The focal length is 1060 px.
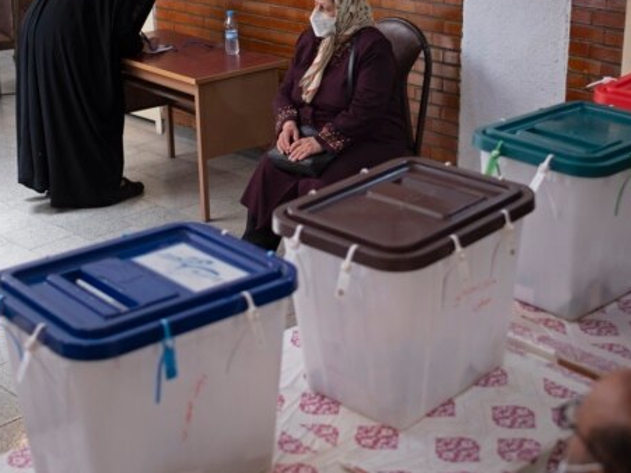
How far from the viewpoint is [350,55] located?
4.18 metres

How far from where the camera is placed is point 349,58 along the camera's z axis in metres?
4.18

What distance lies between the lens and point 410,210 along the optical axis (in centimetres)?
204

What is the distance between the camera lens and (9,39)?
22.8ft

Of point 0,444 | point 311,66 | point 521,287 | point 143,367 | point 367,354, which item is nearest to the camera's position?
point 143,367

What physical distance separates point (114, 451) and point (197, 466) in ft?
0.57

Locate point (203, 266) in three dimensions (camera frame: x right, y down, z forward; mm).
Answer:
(-195, 52, 1863)

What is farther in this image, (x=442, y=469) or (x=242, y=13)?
(x=242, y=13)

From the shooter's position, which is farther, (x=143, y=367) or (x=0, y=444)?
(x=0, y=444)

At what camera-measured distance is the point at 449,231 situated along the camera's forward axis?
1.93 meters

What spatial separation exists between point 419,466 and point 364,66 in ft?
8.15

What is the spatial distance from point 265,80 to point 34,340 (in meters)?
3.71

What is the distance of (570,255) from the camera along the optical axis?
2.32 m

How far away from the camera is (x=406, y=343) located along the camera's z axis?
193 cm

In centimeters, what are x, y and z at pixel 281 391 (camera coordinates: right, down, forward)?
(-7, 31, 217)

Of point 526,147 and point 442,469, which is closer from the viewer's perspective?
point 442,469

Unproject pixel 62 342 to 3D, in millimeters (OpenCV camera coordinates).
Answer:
(-375, 157, 1591)

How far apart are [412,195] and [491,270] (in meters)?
0.22

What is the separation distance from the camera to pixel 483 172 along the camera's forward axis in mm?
2360

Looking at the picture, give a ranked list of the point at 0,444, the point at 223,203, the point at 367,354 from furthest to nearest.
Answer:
the point at 223,203, the point at 0,444, the point at 367,354

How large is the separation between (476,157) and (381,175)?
2660 millimetres

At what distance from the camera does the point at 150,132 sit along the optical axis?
6647 mm

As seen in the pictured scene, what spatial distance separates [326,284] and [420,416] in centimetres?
32
